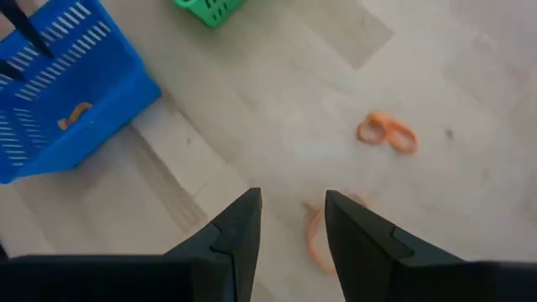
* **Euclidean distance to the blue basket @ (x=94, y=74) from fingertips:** 27.9 centimetres.
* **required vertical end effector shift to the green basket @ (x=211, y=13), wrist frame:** Up 8.8 centimetres.
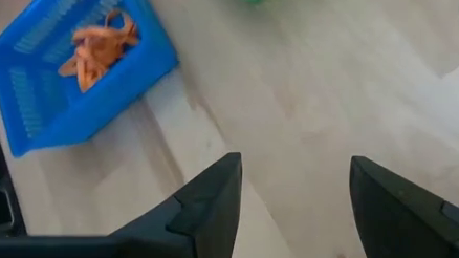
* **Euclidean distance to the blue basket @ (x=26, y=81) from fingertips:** 30.6 centimetres.
